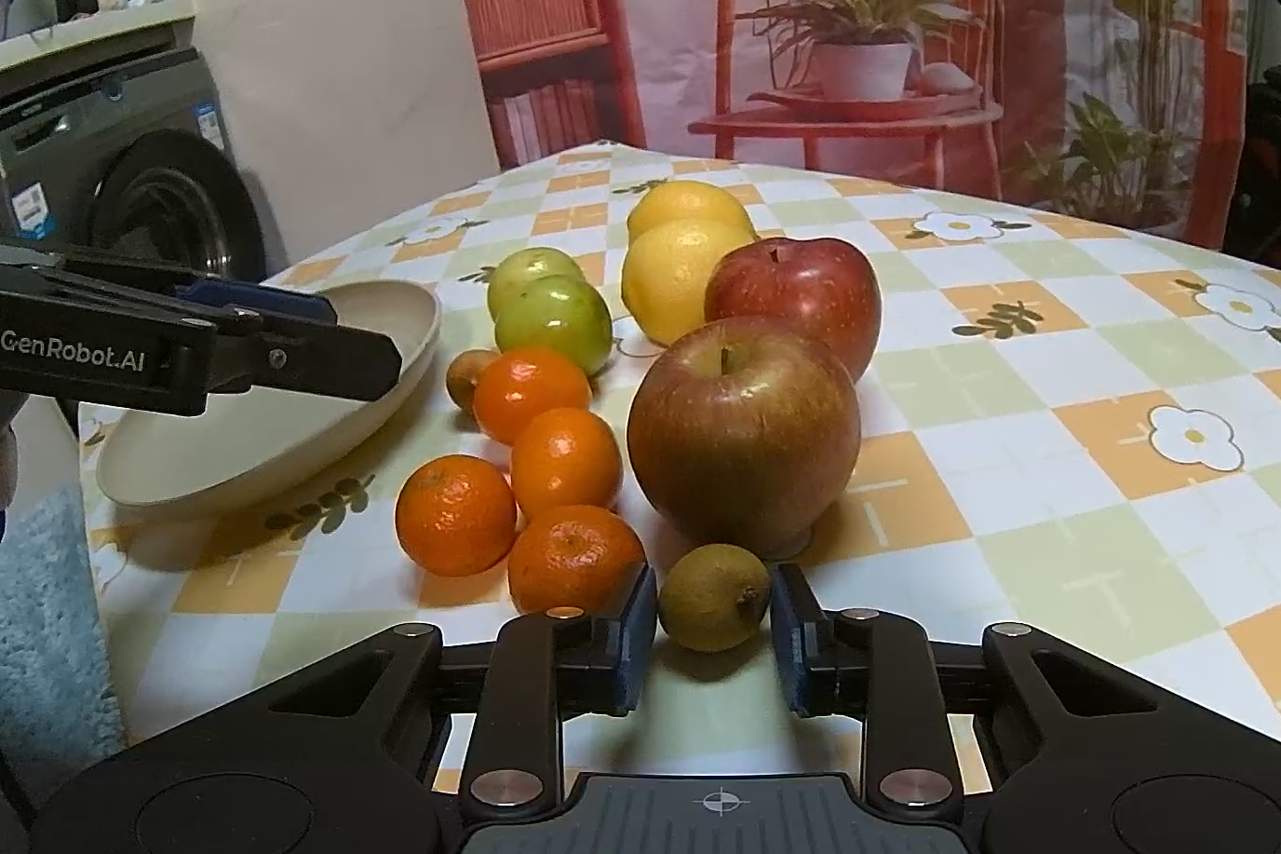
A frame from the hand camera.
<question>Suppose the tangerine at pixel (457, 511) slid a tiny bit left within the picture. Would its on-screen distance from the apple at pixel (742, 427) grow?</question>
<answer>yes</answer>
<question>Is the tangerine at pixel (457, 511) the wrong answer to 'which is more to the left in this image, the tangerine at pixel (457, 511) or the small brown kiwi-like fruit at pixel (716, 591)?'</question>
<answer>no</answer>
